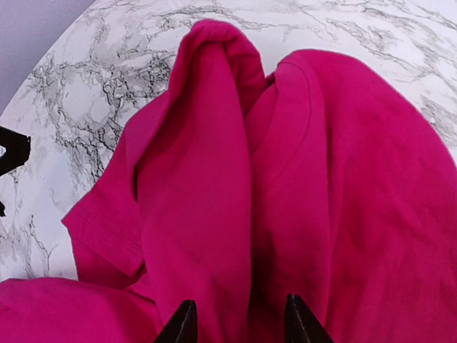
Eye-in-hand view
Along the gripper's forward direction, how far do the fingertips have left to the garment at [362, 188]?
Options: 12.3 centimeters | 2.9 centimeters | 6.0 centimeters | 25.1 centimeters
6.0 centimeters
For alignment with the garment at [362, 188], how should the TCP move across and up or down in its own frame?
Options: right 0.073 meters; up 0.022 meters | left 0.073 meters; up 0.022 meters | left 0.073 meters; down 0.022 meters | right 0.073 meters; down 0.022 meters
right 0.073 meters; up 0.022 meters
